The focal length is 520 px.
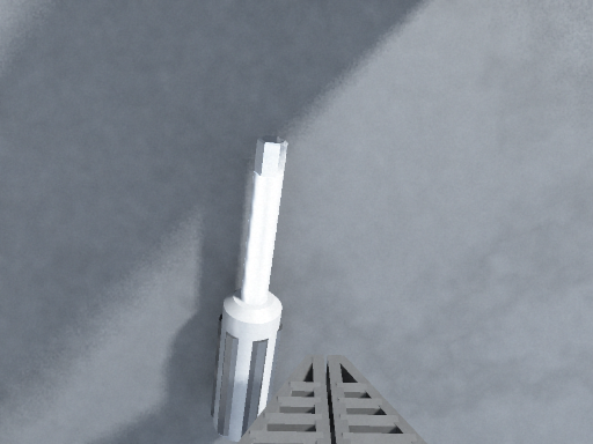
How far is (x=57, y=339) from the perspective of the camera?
0.614ft

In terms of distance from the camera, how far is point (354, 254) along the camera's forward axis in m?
0.176

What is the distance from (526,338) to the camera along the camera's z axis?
0.196 metres

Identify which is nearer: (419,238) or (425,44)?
(425,44)

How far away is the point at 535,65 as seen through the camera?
0.150 meters

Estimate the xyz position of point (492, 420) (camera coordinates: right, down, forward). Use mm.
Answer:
(81, 82, 215)

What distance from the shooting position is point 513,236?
0.175 m

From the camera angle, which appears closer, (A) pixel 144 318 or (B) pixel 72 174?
(B) pixel 72 174

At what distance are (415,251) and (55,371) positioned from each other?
0.140 m

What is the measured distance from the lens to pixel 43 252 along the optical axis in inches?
6.73

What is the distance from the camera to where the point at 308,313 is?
18.6 cm

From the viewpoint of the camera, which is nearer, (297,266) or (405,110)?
(405,110)

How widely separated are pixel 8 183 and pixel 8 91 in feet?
0.094

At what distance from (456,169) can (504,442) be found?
0.130 m

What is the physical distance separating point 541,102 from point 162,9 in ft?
0.368

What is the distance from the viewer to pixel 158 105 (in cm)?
15.1

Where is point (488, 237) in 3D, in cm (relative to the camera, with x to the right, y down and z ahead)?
(6.5, 0.5, 17.5)
